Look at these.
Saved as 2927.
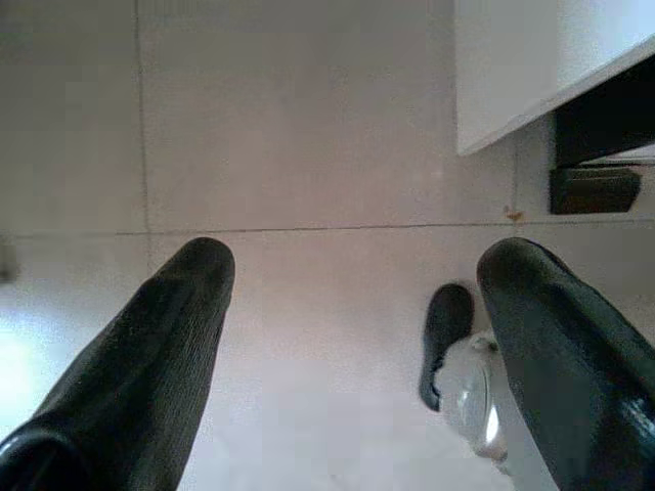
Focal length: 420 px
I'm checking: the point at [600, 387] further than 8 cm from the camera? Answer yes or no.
no

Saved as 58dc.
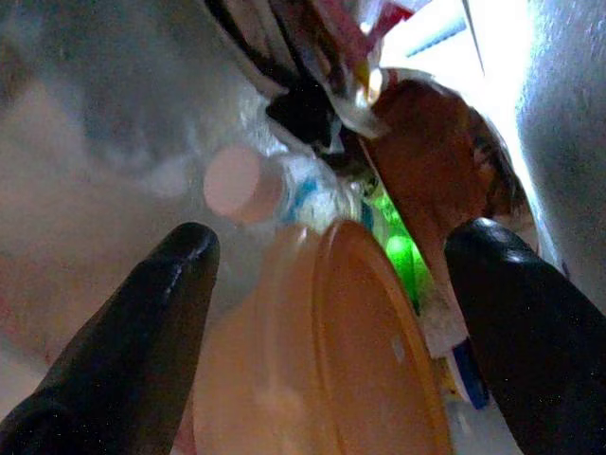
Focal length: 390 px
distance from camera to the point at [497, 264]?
7.7 cm

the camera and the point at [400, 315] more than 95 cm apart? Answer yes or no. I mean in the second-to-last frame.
no

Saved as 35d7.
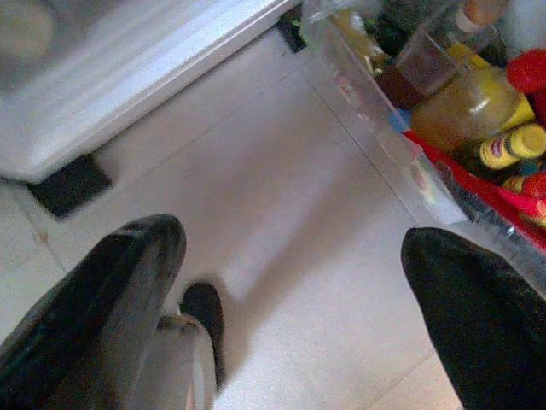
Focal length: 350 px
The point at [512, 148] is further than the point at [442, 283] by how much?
28.1 cm

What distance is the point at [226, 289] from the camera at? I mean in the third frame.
63.3 cm

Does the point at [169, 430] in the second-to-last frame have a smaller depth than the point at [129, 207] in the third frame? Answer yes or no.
yes

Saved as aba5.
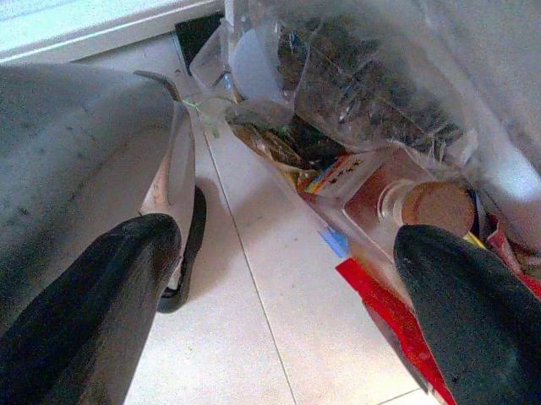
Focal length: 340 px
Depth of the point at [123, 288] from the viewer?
6.8 cm

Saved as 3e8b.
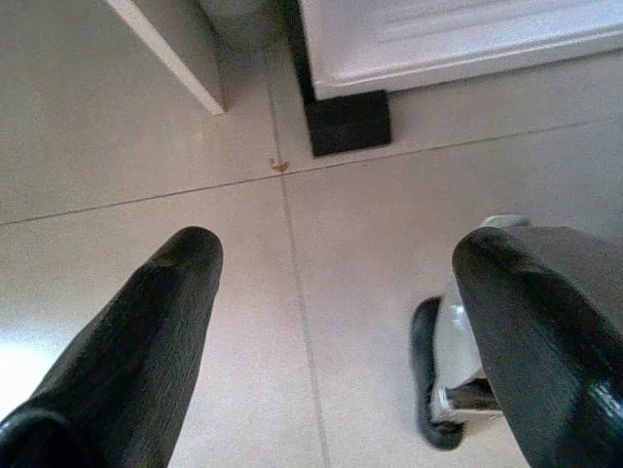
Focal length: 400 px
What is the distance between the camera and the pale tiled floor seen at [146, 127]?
57.8 cm

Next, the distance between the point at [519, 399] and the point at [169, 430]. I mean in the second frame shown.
6.5 cm

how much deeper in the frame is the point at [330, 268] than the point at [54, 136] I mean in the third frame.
9.9 cm

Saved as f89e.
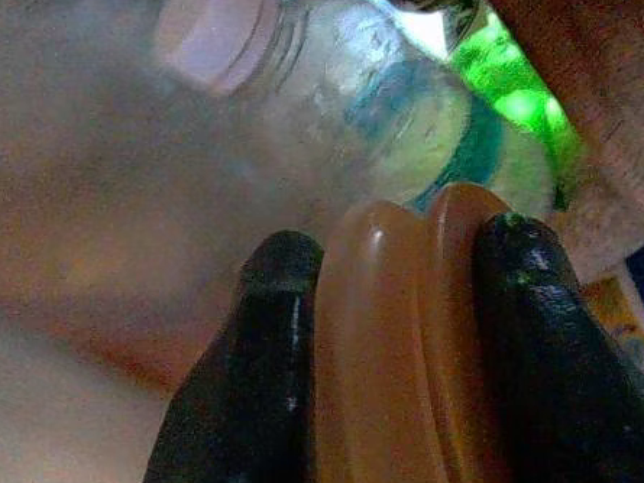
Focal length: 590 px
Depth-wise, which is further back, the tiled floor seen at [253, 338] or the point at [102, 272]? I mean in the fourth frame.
the tiled floor seen at [253, 338]

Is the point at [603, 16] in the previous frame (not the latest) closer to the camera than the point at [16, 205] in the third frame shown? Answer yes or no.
yes

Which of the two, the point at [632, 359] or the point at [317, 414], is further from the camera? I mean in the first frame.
the point at [317, 414]

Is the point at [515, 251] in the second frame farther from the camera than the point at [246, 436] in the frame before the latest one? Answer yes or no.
no

